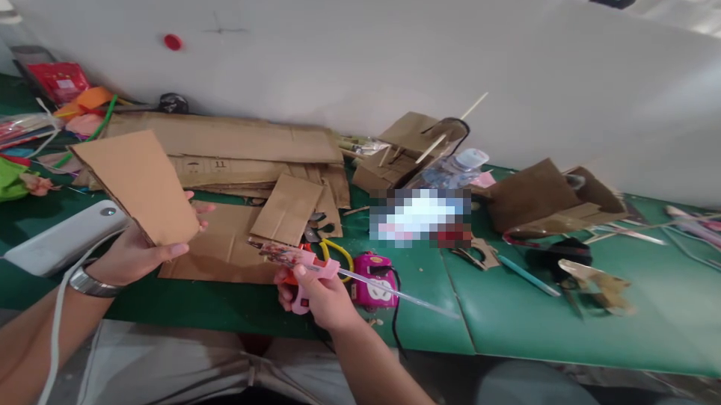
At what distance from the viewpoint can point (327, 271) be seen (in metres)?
0.290

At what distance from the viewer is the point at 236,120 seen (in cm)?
52.4

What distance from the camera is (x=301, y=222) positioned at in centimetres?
41.2

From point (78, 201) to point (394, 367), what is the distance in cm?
55.9

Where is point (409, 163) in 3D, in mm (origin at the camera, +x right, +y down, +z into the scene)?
(86, -100, 508)

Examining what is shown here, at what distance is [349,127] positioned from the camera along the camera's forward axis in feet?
2.204

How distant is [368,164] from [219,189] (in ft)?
0.980

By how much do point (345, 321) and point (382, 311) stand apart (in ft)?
0.368

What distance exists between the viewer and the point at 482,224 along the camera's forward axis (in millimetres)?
663

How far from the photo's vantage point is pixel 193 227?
267 mm

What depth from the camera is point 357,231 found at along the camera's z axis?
48.1 centimetres

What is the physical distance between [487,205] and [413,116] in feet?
1.261

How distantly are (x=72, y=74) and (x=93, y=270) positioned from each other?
57.7cm

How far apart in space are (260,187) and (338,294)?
0.952 feet

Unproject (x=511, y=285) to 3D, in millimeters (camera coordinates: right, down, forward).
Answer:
(270, 210, 551)

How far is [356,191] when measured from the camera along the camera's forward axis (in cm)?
55.0

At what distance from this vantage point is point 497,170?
0.887 meters

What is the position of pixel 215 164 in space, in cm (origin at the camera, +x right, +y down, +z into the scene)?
(-28.2, -10.4, 40.9)
